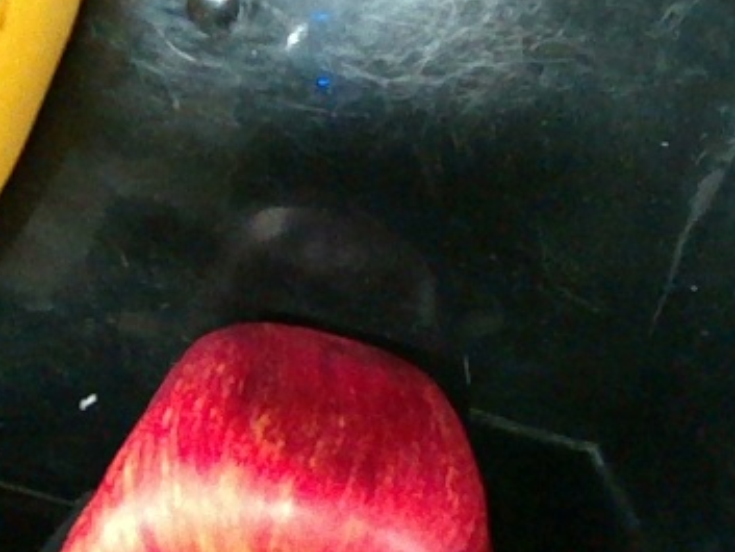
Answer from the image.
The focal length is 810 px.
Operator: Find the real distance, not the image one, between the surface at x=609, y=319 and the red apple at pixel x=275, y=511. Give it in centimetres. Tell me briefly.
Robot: roughly 8.7 cm
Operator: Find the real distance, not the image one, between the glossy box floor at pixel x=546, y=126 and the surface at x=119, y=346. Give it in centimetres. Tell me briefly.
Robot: roughly 9.4 cm
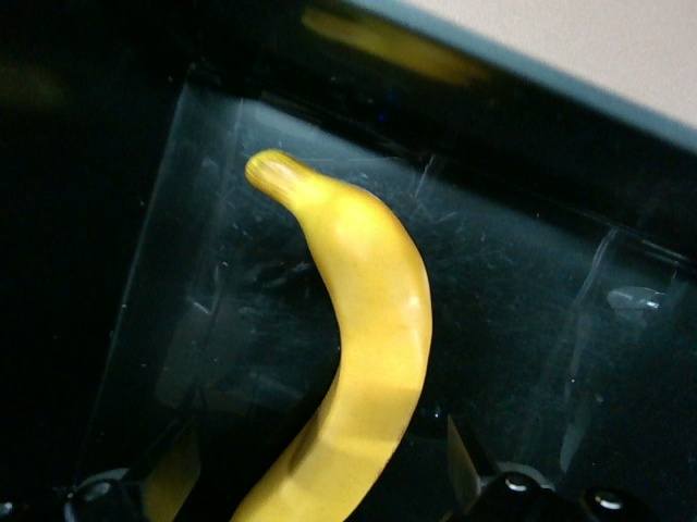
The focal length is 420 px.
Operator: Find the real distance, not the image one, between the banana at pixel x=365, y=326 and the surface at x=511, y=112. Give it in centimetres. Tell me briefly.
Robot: roughly 8.7 cm
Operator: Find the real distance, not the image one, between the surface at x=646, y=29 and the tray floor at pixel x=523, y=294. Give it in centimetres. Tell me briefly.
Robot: roughly 11.5 cm
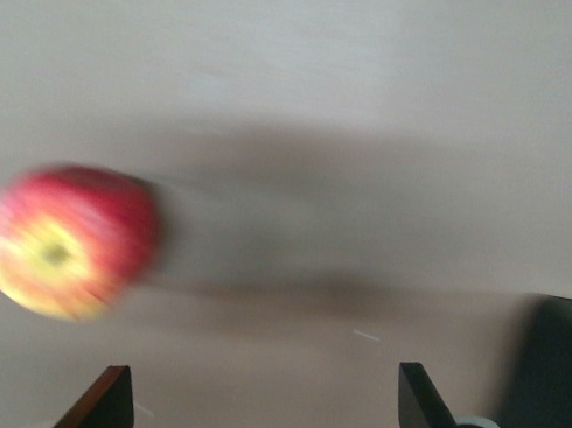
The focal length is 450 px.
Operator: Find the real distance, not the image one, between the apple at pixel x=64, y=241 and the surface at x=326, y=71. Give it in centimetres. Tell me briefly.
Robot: roughly 14.9 cm
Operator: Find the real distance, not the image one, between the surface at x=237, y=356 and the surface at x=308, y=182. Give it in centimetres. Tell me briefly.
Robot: roughly 11.6 cm
